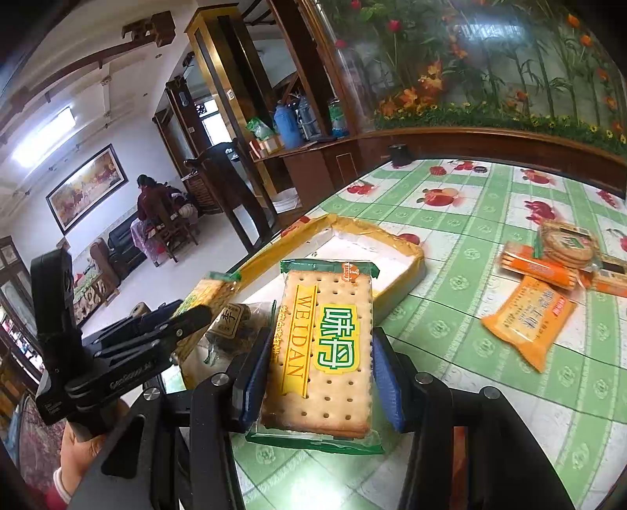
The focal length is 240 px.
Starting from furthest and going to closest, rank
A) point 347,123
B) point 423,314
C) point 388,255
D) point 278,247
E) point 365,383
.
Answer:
point 347,123
point 278,247
point 388,255
point 423,314
point 365,383

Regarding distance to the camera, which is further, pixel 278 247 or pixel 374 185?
pixel 374 185

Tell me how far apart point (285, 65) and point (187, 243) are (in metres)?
3.747

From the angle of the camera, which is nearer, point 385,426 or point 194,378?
point 385,426

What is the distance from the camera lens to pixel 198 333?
0.599ft

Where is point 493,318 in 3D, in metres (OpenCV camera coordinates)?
(0.162, 0.045, 0.179)

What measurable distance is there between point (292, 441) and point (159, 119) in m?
5.316

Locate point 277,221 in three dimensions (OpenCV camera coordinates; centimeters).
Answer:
(-23.3, -26.6, 129.2)

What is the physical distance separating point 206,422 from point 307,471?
5.97 inches

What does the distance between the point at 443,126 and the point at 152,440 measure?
1.426 m

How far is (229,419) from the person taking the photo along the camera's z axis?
62mm

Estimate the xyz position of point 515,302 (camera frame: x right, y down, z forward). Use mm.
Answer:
(187, 31, 173)

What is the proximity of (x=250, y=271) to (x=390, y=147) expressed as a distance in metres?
0.520

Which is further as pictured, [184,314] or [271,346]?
[184,314]

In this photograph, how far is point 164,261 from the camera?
3.004 m

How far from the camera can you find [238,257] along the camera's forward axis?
7.317 ft

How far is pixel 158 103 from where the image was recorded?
9.090ft

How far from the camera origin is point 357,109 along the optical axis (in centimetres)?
127.2

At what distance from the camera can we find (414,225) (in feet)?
1.182

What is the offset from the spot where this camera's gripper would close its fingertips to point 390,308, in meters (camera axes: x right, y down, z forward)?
(0.073, 0.003, 0.116)

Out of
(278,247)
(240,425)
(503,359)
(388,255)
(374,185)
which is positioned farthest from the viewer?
(374,185)

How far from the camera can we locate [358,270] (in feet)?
0.458

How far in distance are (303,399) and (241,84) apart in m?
2.386

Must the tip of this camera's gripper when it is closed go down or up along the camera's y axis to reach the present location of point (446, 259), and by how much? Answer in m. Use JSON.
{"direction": "up", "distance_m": 0.051}

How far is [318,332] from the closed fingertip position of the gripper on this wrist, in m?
0.020

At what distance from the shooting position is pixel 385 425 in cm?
15.8

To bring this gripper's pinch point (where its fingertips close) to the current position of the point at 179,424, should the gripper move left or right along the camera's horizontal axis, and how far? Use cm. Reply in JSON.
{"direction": "left", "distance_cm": 4.9}
